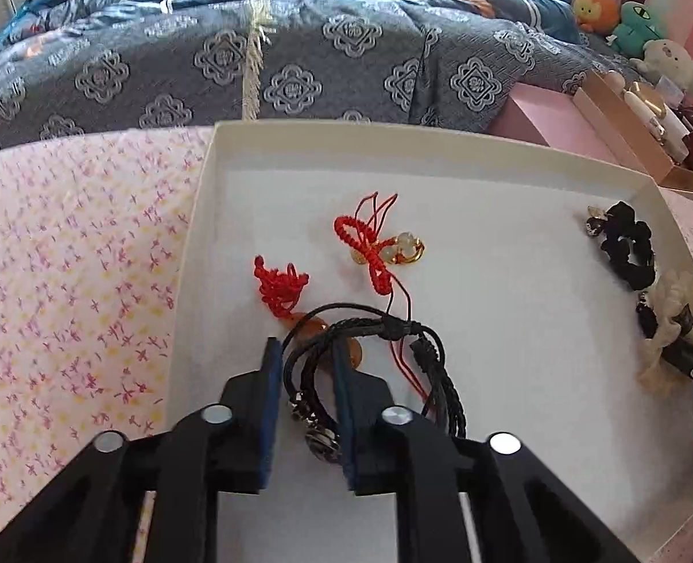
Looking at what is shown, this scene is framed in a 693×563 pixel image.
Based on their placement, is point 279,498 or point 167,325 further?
point 167,325

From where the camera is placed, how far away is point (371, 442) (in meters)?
0.073

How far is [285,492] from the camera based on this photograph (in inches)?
4.56

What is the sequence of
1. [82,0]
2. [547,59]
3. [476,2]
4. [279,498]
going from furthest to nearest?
[82,0] > [476,2] > [547,59] > [279,498]

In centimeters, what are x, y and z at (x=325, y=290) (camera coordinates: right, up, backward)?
(-0.9, -0.4, -15.6)

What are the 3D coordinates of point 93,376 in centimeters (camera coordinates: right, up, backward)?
(-10.9, -4.4, -12.3)

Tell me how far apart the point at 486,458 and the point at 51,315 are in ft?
0.613

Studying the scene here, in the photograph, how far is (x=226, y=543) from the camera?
0.334 feet

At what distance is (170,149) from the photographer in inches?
7.44

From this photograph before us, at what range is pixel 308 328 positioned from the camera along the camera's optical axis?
0.468 ft

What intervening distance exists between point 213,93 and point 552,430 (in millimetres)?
507

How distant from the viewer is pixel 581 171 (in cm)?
19.9

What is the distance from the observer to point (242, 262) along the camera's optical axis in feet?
0.514

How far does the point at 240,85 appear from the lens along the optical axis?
411mm

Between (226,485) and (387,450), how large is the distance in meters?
0.035

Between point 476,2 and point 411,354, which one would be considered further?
point 476,2

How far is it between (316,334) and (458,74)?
47.8cm
